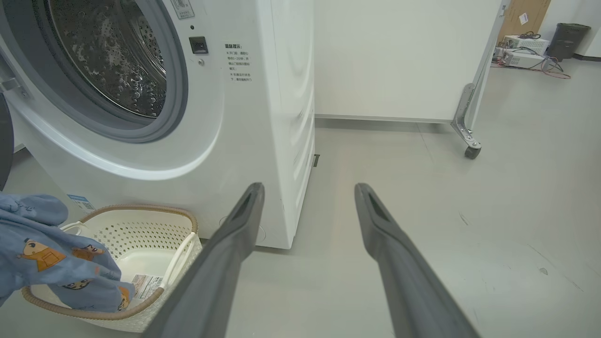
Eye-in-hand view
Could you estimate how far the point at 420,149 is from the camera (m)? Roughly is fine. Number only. 0.92
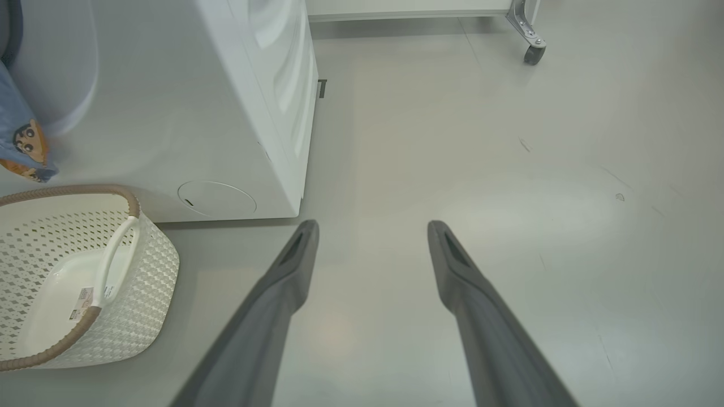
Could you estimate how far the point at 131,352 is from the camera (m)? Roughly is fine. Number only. 0.34
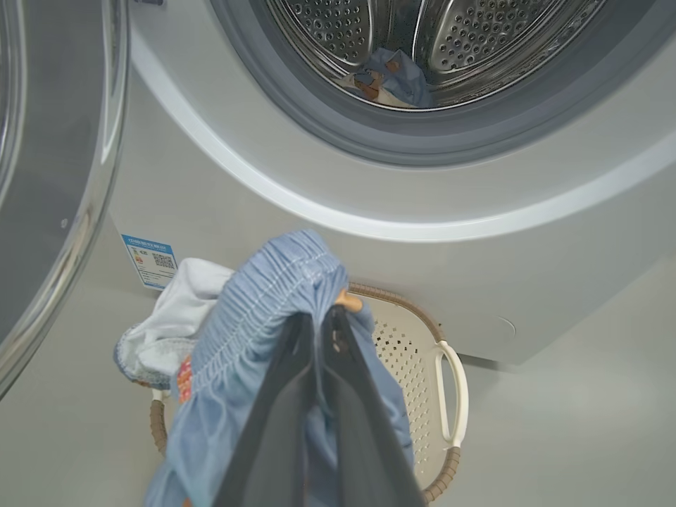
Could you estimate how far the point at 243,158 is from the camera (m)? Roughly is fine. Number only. 0.33
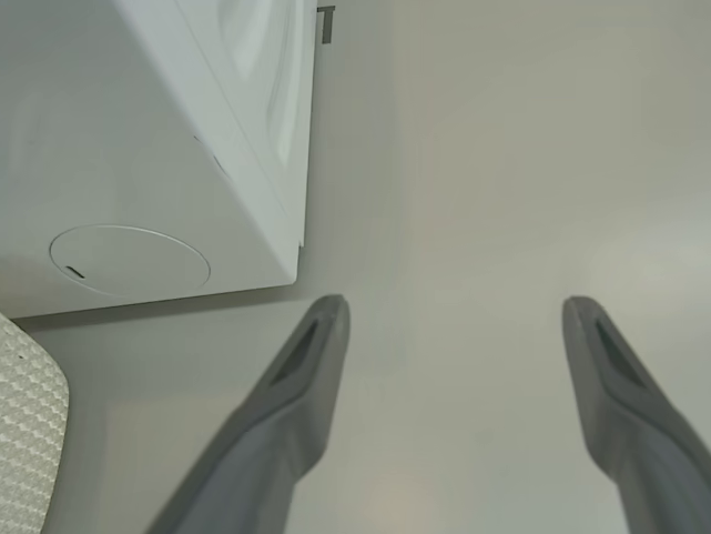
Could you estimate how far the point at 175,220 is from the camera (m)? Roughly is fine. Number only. 0.39
